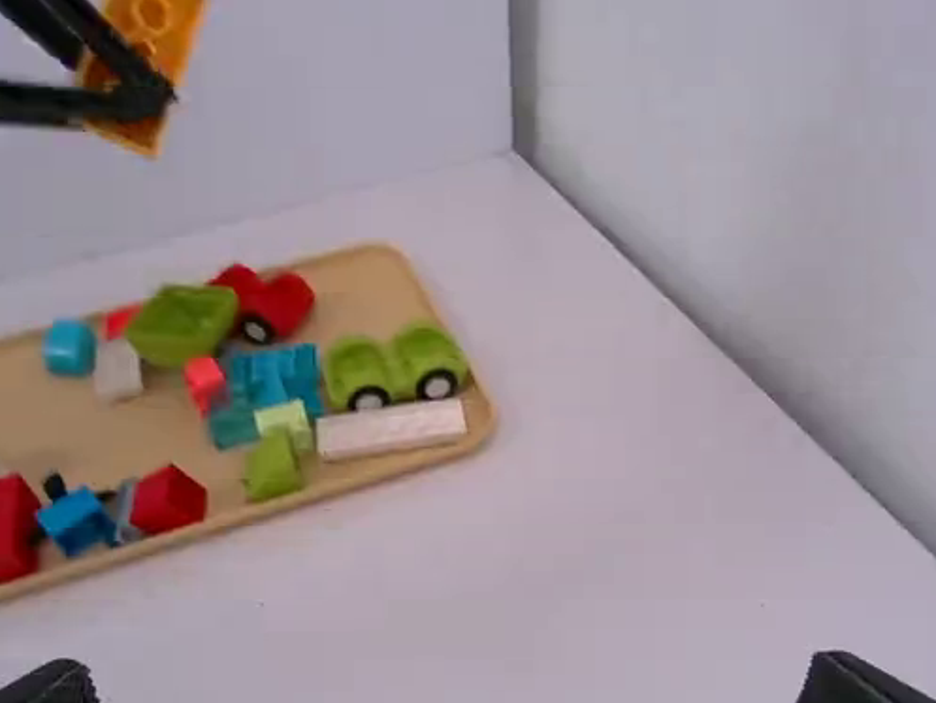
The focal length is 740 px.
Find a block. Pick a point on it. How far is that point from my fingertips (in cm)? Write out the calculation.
Where the fingertips would meet: at (452, 698), depth ≈ 9.5 cm
Block: at (413, 426), depth ≈ 48.0 cm
Ahead = object depth − fingertip depth = 48.0 − 9.5 = 38.5 cm
Right of the fingertips ≈ -2.2 cm
Down from the fingertips ≈ -3.5 cm
Distance = √(ahead² + right² + down²) = √(38.5² + (-2.2)² + (-3.5)²) = 38.7 cm
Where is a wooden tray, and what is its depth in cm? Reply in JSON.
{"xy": [40, 423], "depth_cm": 53.2}
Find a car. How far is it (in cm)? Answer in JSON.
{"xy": [275, 304], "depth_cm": 56.5}
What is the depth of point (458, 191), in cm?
73.8
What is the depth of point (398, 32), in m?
0.671
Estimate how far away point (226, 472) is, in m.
0.482
